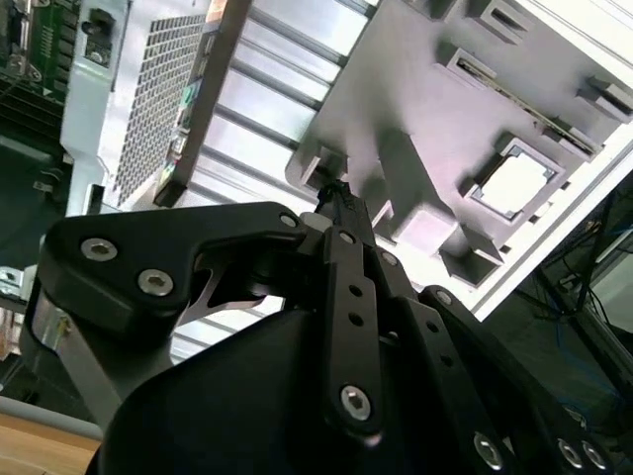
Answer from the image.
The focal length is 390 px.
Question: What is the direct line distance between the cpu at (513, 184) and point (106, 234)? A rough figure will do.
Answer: 33cm.

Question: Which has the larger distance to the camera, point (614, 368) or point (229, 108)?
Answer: Point (614, 368).

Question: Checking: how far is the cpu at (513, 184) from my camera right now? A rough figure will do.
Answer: 33cm.

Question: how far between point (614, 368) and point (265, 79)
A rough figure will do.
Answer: 105cm.

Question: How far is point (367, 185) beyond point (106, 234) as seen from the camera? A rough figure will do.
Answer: 27cm.

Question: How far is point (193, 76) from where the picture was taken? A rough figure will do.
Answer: 27cm.

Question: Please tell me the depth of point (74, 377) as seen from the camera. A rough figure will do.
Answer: 7cm.

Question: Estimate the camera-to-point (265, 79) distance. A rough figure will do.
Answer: 32cm.

